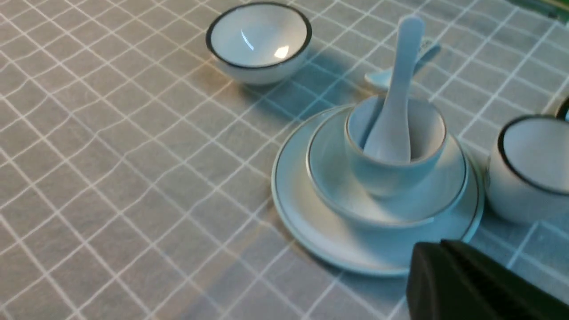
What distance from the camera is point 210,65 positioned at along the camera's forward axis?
485 mm

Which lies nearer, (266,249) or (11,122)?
(266,249)

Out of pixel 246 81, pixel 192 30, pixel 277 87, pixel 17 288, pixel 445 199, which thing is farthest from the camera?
pixel 192 30

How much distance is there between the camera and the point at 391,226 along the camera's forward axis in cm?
29.9

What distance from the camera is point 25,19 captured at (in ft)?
1.842

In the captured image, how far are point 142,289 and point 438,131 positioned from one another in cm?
26.7

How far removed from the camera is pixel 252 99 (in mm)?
449

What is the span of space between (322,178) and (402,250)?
0.088 m

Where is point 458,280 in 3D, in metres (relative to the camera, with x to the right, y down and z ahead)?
(0.037, 0.025, 0.091)

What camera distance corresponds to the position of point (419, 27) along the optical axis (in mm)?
276

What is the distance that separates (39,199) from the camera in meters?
0.392

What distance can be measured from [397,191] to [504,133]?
0.092 meters

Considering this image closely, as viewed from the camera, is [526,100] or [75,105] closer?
[526,100]

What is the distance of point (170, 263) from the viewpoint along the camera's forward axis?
347 millimetres

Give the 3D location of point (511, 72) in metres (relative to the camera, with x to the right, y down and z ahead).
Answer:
(0.243, -0.105, 0.449)

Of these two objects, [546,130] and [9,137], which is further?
[9,137]

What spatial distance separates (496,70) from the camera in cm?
45.2

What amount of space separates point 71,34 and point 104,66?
9.1 cm

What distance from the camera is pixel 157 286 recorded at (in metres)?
0.337

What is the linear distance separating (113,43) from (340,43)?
11.40 inches

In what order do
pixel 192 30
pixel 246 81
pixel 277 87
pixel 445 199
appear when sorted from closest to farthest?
pixel 445 199 < pixel 246 81 < pixel 277 87 < pixel 192 30

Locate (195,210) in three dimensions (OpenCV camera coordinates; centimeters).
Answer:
(-9.0, 4.0, 37.5)

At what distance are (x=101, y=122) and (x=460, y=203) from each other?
37.4cm
